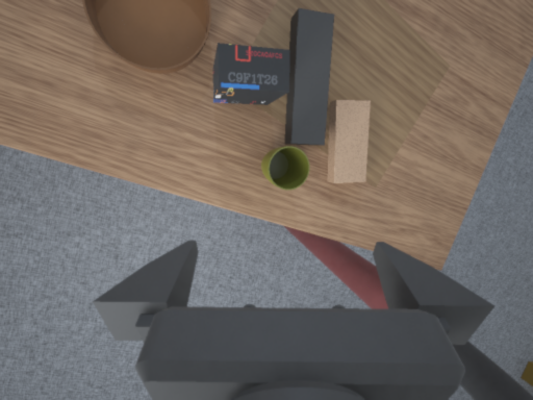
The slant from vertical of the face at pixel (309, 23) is 90°.
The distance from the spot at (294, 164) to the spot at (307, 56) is 14.4cm.
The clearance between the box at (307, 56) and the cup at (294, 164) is 0.9cm.
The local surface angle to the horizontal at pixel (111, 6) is 0°.
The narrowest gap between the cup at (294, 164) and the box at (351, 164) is 6.4cm.
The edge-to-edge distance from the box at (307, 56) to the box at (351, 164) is 1.8cm.
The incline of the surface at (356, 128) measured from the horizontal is 0°.
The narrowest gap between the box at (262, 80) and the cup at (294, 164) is 5.9cm.
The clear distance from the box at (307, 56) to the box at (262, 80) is 2.9cm.
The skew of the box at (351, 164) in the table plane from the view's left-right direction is 89°.
